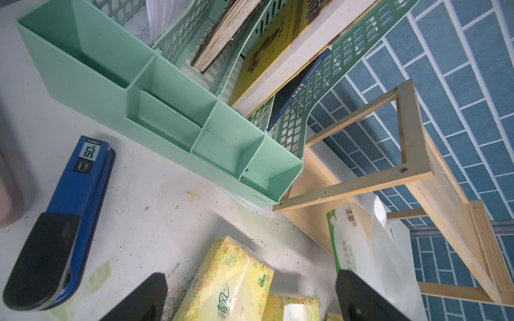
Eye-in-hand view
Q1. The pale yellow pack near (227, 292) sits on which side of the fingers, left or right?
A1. left

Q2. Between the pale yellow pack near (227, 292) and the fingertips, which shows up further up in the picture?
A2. the fingertips

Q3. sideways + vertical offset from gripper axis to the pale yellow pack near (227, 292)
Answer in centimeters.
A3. left by 2.9 centimeters; down by 13.4 centimeters

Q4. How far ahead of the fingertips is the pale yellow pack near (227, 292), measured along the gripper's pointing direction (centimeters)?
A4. 7.1 centimeters

